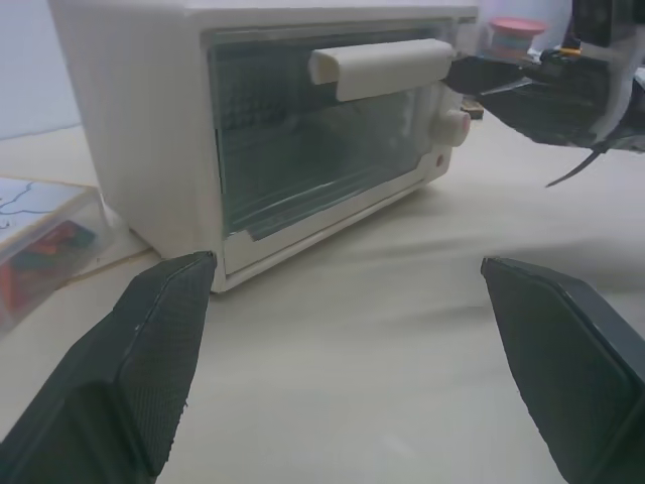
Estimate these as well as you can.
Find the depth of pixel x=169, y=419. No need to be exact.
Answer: 3 inches
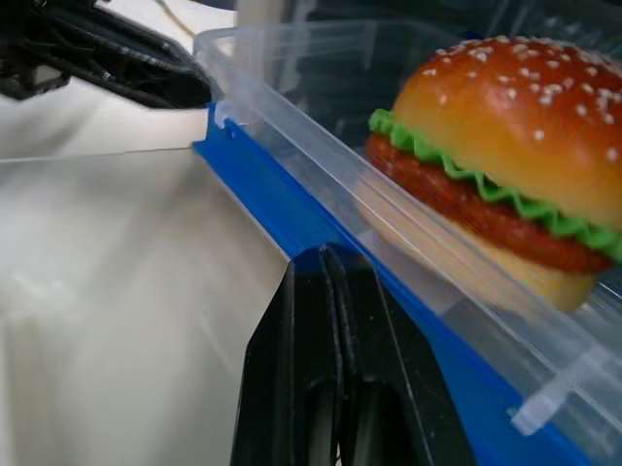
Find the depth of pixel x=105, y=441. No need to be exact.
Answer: 5 inches
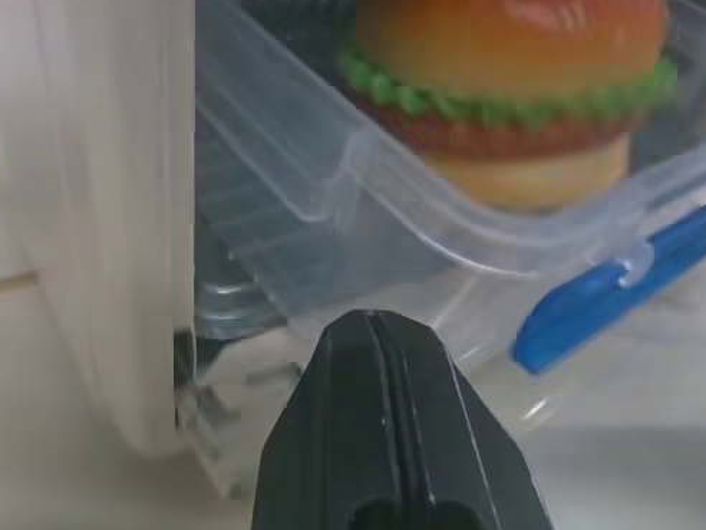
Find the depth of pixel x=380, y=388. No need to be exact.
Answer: 3 inches
